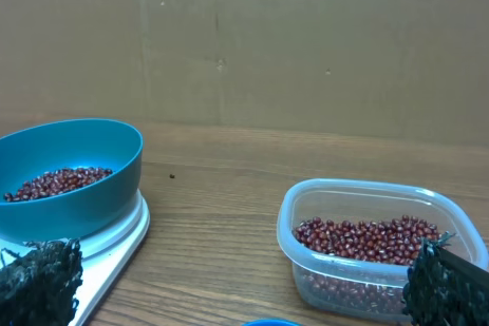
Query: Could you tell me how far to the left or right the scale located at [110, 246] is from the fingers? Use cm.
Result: left 13.3 centimetres
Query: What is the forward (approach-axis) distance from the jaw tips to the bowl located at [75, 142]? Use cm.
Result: 29.5 centimetres
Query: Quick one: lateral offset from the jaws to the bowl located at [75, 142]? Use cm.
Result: left 21.1 centimetres
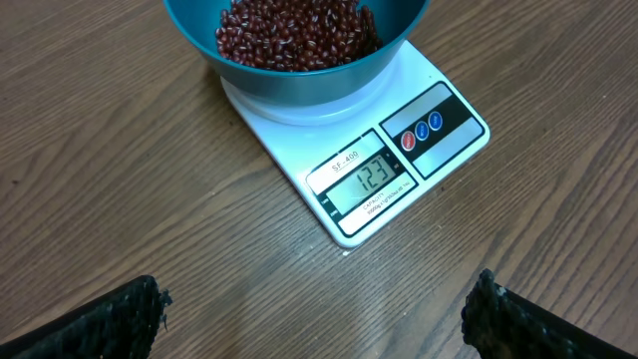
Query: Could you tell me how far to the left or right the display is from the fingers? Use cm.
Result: right 3.4 centimetres
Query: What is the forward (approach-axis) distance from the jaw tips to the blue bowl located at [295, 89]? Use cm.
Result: 12.1 centimetres
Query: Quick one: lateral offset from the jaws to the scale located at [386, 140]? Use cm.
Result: right 5.1 centimetres
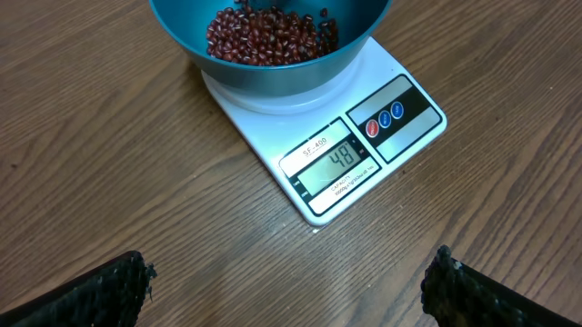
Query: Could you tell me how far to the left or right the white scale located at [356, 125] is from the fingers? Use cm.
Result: right 5.4 centimetres
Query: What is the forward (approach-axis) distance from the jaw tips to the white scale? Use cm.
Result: 16.5 centimetres
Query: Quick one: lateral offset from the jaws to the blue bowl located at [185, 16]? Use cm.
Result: left 8.3 centimetres
